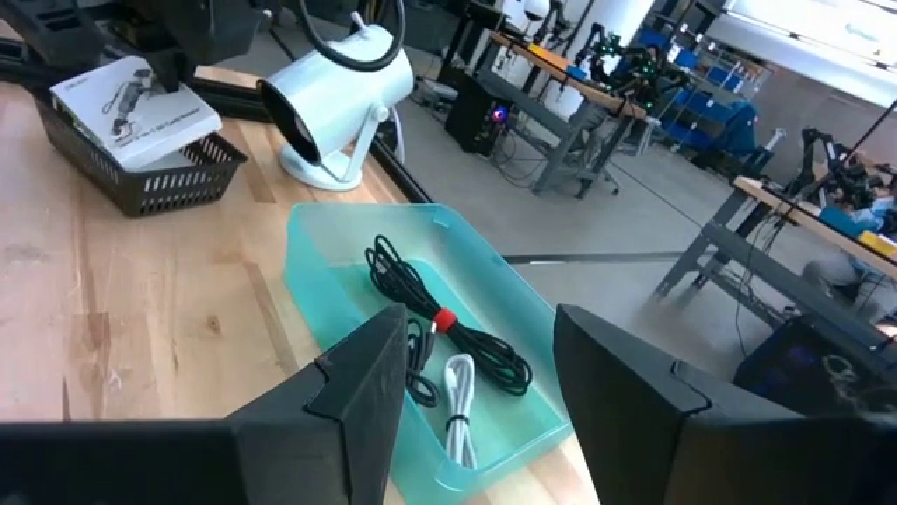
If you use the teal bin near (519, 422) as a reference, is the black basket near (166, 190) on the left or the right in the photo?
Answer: left
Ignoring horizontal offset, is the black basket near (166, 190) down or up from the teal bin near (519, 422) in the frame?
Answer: up
